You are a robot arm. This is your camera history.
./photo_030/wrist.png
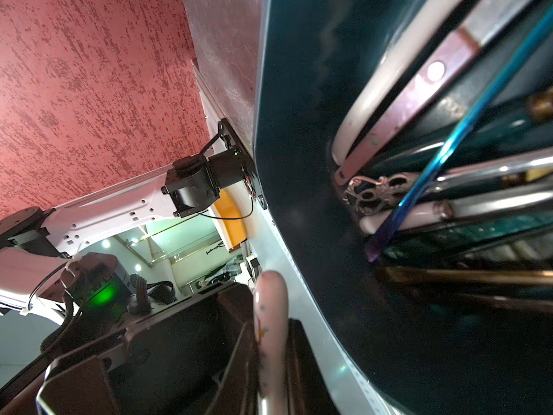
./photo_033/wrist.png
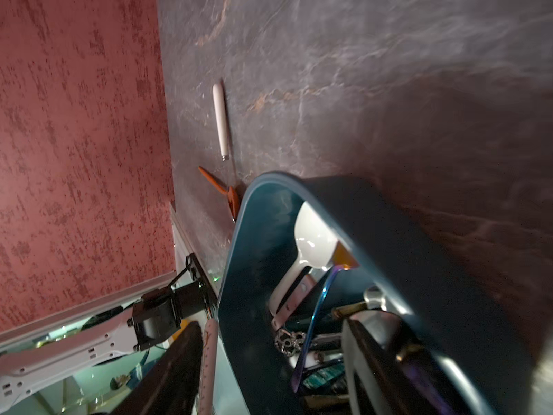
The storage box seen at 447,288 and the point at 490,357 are 23 millimeters apart.
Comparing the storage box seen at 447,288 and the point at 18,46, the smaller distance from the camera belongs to the storage box seen at 447,288.
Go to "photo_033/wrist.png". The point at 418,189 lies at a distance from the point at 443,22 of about 72 millimeters.
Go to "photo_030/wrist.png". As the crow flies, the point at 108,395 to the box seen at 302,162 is 164 millimeters.
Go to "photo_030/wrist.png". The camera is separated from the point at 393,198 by 133 millimeters.
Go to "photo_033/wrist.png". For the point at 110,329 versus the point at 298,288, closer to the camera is the point at 298,288.
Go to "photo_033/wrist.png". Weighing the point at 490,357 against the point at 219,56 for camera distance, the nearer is the point at 490,357.
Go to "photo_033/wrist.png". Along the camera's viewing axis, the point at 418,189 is 129 millimeters out.
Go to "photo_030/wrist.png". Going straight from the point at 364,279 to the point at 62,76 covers 672 millimeters.
